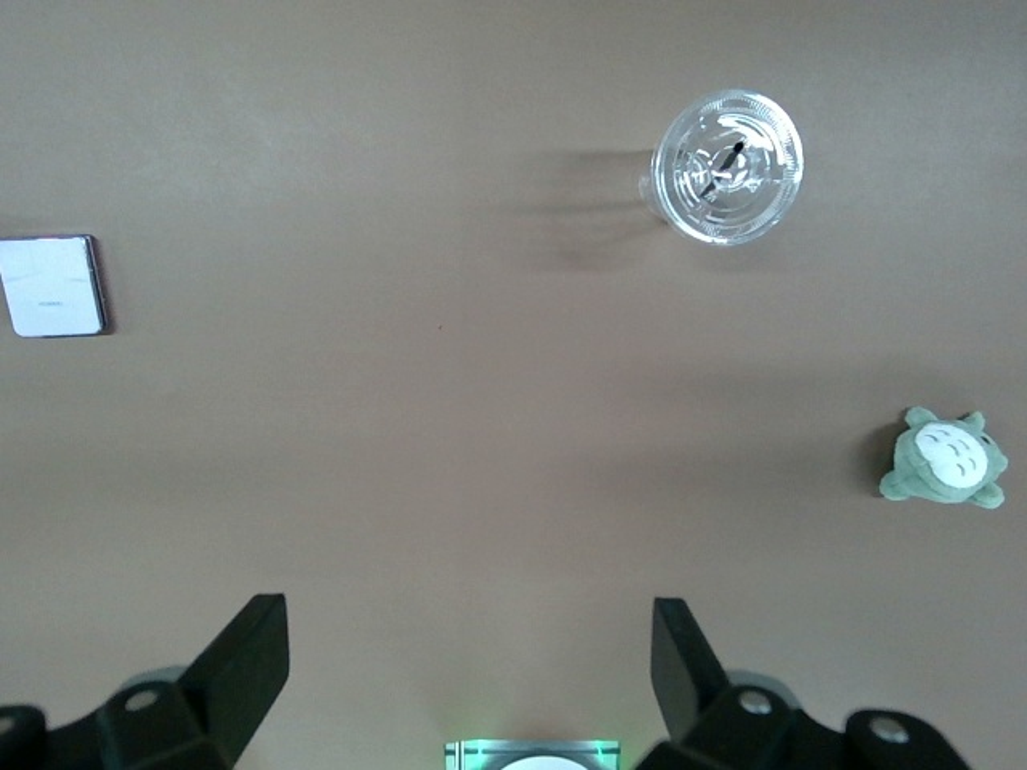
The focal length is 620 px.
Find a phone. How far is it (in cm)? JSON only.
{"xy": [52, 287], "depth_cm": 53.7}
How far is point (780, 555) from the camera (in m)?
0.642
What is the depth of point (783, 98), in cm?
53.1
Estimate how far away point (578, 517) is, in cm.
62.6
